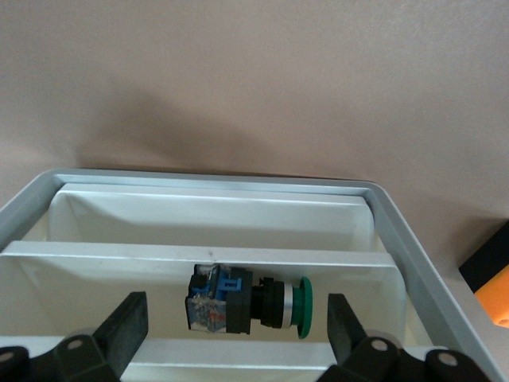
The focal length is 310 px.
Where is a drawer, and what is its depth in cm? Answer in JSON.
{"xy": [215, 239], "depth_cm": 27.1}
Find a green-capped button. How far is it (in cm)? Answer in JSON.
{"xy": [250, 303], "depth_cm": 18.6}
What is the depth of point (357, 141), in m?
0.25
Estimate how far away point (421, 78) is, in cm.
21.7
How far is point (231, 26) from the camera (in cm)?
20.1
